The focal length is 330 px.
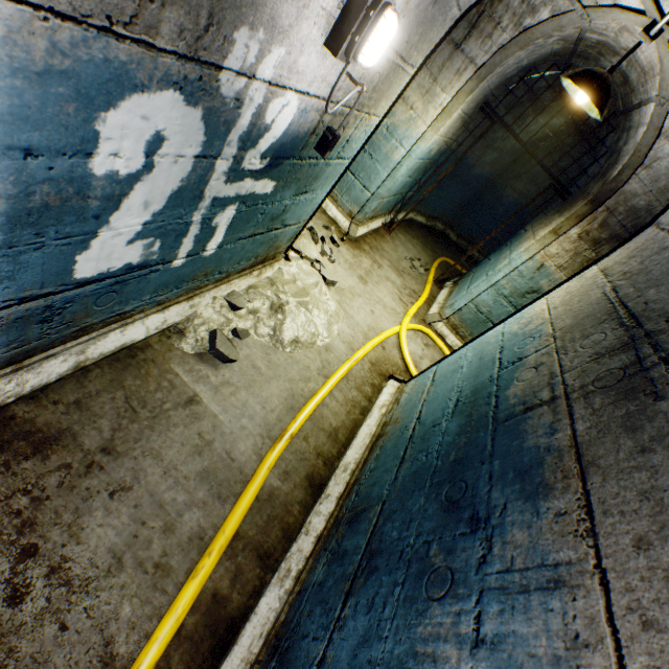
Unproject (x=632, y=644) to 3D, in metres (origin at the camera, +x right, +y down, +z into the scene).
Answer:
(0.58, 0.60, 0.65)

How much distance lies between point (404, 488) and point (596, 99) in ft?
9.90

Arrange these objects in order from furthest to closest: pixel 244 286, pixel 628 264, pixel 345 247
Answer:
pixel 345 247 → pixel 244 286 → pixel 628 264

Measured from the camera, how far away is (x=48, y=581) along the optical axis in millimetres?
1329

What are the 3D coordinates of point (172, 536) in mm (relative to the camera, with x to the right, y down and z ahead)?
(-796, 997, 1648)

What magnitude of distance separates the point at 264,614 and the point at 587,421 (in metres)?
1.68

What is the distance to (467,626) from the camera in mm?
909

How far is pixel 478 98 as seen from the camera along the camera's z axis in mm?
4008

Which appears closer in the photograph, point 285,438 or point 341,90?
point 341,90

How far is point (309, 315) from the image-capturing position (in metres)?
3.15

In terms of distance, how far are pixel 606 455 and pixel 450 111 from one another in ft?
13.0

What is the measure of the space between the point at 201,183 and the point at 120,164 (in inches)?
16.0

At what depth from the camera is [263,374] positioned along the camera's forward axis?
253 centimetres

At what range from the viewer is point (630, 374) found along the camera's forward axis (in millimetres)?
1193

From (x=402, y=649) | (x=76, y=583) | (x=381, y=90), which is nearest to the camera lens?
(x=402, y=649)

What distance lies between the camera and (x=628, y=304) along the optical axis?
1.54 m

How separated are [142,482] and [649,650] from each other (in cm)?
190

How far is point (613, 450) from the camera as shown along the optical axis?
1008 millimetres

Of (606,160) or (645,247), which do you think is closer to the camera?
(645,247)

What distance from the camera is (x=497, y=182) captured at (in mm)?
7270

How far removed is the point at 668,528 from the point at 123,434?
212cm

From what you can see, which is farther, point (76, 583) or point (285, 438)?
point (285, 438)

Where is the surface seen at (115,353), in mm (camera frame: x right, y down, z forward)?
(-1280, 113, 1955)
